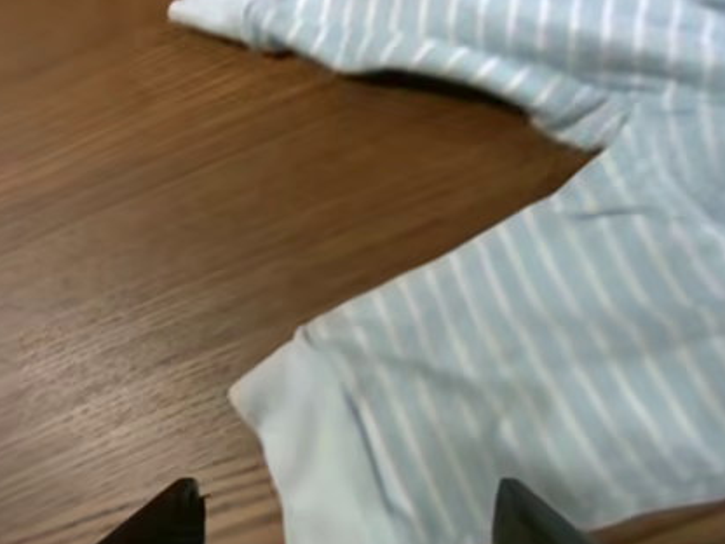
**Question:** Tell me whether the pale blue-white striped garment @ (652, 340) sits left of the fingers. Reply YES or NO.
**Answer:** NO

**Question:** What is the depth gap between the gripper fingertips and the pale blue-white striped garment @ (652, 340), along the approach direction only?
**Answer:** 0.087 m

